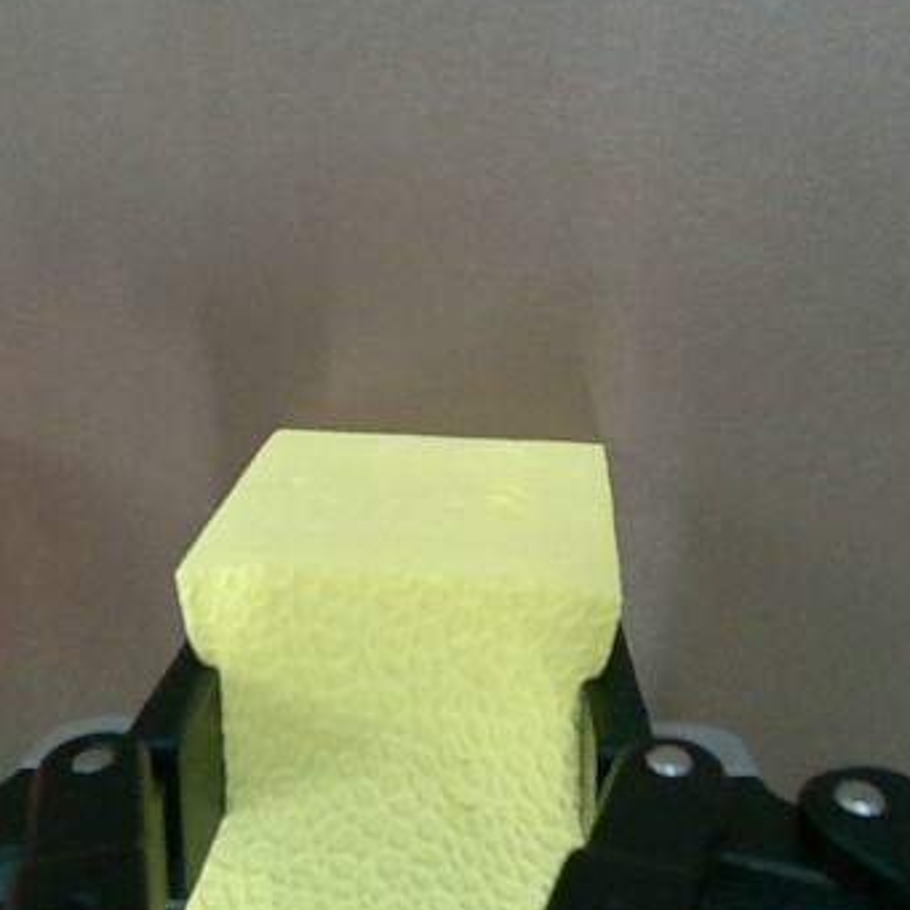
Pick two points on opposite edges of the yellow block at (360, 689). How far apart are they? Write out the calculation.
Actual span ≈ 4.6 cm
Endpoints: (222, 689), (577, 689)
Span in pixels = 577 − 222 = 355 px
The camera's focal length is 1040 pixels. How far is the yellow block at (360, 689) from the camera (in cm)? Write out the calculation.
Depth = focal length × actual span ÷ span in pixels = 1040 × 4.6 ÷ 355 = 13.5 cm
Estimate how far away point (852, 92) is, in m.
0.18
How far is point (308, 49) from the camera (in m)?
0.18
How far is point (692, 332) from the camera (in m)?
0.18
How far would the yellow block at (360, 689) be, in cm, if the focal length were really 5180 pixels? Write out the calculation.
Depth = focal length × actual span ÷ span in pixels = 5180 × 4.6 ÷ 355 = 67.1 cm
